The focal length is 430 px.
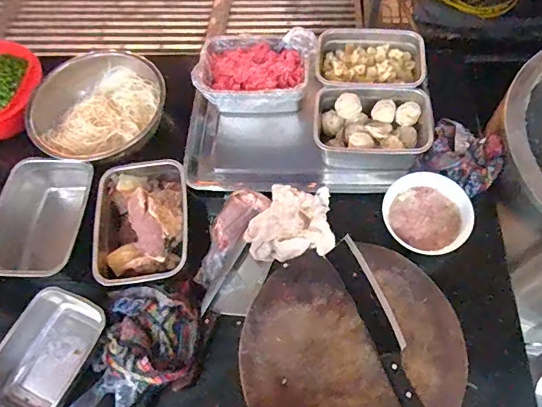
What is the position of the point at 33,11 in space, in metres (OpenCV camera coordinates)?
(-1.070, -0.872, 2.029)

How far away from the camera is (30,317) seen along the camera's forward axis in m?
0.710

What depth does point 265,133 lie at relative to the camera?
874mm

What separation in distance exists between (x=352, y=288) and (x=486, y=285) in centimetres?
23.0

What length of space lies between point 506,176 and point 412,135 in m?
0.180

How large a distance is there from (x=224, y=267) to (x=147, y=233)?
0.455 ft

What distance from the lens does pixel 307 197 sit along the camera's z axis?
760mm

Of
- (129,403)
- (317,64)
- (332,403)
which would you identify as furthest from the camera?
(317,64)

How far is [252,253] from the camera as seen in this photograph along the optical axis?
2.406 ft

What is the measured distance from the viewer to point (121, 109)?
0.840m

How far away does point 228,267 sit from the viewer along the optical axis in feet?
2.435

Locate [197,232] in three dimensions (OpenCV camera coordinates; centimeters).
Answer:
(-13.2, 5.2, 79.4)

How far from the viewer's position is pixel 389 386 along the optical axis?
606mm

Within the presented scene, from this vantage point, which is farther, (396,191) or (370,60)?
(370,60)

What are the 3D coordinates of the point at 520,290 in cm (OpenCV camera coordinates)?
(56.4, 19.7, 92.5)

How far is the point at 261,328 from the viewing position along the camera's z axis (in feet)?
2.184

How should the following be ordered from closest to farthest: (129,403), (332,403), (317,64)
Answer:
(332,403)
(129,403)
(317,64)

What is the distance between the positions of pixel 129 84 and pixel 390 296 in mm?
639

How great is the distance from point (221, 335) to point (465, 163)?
20.32 inches

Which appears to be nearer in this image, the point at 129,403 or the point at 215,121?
the point at 129,403

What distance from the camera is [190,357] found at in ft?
2.225

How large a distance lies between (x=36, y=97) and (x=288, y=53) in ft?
1.576

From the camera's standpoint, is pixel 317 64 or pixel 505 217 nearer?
pixel 505 217
